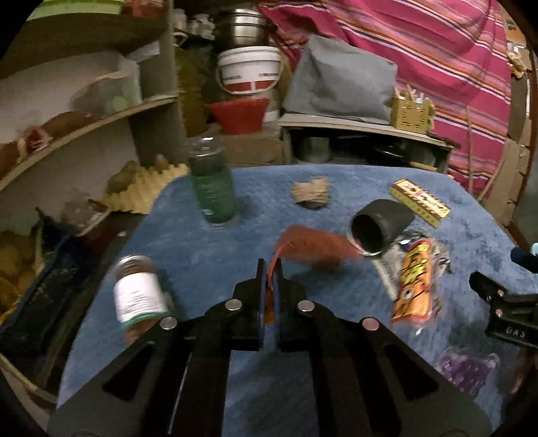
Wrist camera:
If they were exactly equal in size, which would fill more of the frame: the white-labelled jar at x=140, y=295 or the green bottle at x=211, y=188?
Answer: the white-labelled jar
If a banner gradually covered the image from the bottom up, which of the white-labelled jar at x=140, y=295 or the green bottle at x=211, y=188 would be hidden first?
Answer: the white-labelled jar
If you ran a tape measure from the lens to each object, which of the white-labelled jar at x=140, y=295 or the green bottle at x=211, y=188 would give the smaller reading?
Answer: the white-labelled jar
